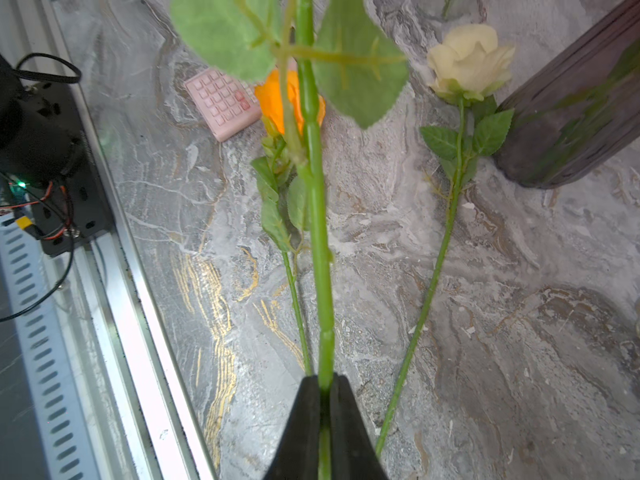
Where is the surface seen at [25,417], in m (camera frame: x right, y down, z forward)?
(-0.272, 0.154, 0.257)

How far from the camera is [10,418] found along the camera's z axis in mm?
257

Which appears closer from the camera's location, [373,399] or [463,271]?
[373,399]

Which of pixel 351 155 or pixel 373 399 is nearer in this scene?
pixel 373 399

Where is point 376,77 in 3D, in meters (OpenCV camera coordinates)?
(0.015, -0.041, 0.071)

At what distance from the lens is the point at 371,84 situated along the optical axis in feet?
0.24

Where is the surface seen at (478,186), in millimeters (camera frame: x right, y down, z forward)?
(173, -55, 288)

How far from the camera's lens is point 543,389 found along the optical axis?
9.73 inches

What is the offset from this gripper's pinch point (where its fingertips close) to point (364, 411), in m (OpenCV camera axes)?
(0.038, 0.098, 0.153)

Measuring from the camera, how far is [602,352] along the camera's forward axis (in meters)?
0.25

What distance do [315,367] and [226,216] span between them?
17.1cm

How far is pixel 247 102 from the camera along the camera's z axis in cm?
30.0

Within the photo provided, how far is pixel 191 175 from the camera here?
30.2cm

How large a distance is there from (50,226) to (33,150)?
0.241 ft

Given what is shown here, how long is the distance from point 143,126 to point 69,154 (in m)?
0.07

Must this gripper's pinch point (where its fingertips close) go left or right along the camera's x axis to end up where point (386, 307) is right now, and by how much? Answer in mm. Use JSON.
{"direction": "right", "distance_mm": 63}

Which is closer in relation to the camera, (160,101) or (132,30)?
(160,101)

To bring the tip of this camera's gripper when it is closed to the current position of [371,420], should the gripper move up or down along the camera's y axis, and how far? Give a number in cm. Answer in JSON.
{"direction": "down", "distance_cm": 10.5}

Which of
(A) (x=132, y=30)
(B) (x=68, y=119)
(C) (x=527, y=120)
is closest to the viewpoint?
(C) (x=527, y=120)

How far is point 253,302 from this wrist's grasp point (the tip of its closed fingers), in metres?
0.19

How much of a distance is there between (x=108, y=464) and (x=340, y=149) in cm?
35.9

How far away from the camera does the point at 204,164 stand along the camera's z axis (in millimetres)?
305

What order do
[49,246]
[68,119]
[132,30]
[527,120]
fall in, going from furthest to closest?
[132,30] > [68,119] > [49,246] > [527,120]

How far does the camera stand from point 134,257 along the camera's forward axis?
28.7 centimetres

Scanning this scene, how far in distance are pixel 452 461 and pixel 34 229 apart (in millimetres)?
455

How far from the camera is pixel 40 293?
280 millimetres

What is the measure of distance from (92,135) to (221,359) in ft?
0.93
